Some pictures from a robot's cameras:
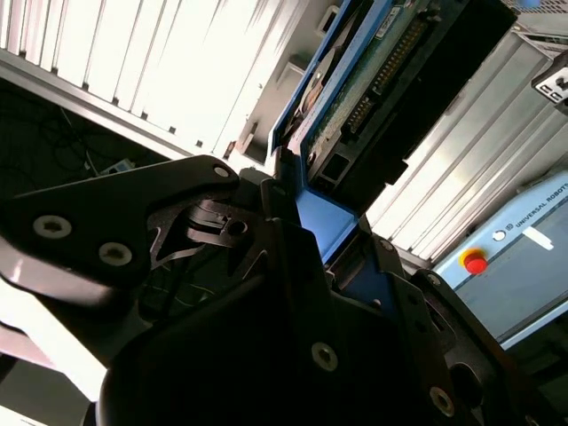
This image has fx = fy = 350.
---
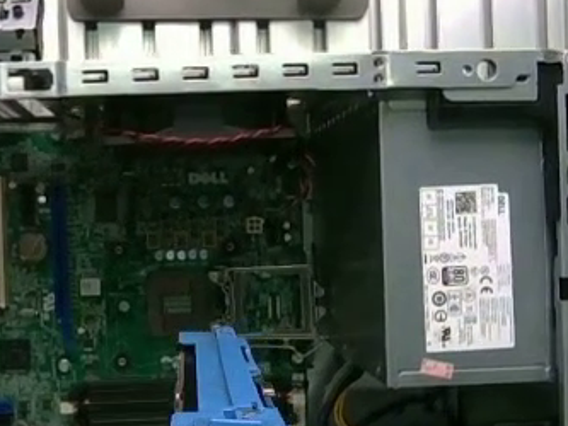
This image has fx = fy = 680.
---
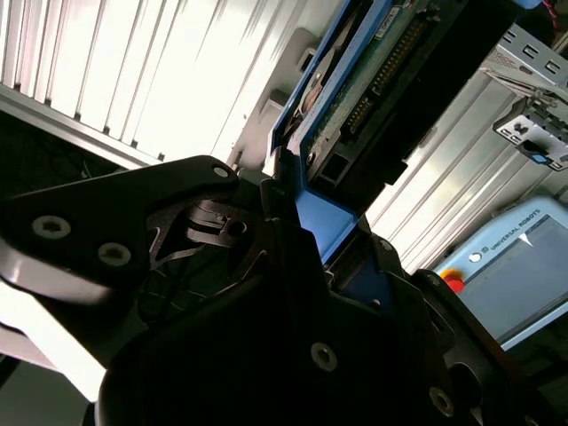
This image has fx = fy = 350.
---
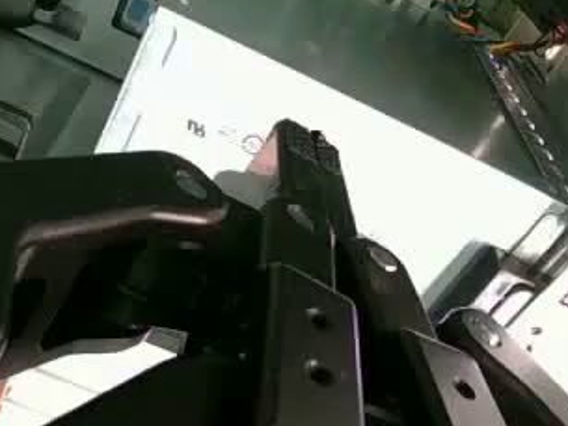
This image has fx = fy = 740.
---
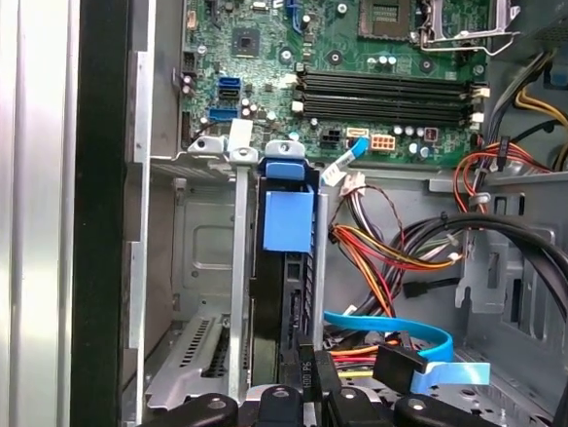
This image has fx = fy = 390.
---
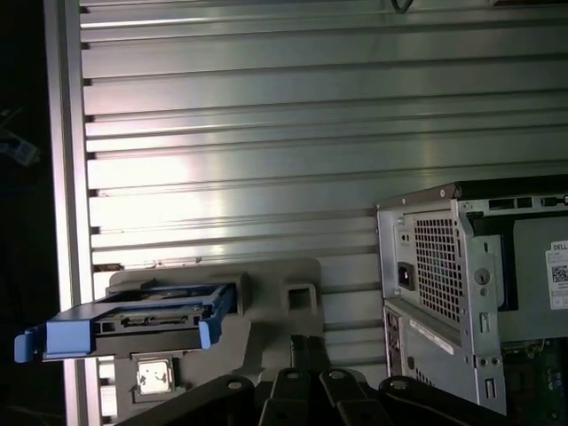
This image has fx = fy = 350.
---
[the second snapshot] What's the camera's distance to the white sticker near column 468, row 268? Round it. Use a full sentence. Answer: Measured from the camera, the white sticker near column 468, row 268 is 33 cm away.
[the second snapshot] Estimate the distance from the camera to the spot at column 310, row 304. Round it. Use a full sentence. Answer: The spot at column 310, row 304 is at a depth of 44 cm.
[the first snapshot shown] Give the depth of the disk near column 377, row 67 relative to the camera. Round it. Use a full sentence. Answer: The distance from the camera to the disk near column 377, row 67 is 12 cm.
